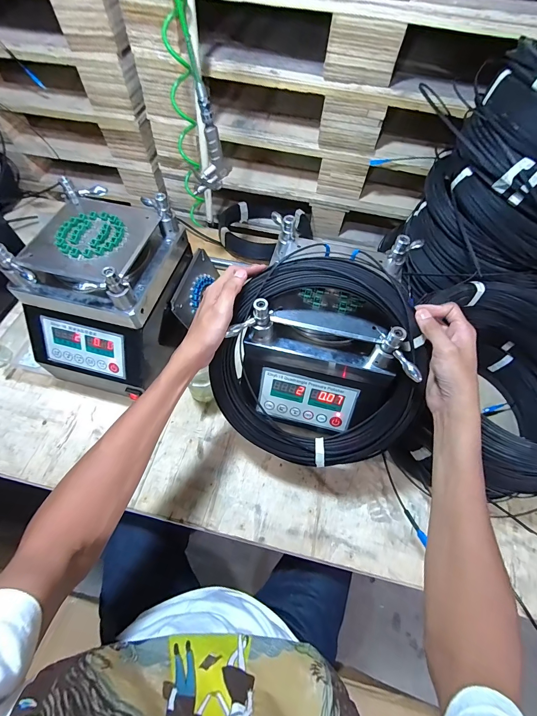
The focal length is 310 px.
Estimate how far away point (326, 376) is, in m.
0.404
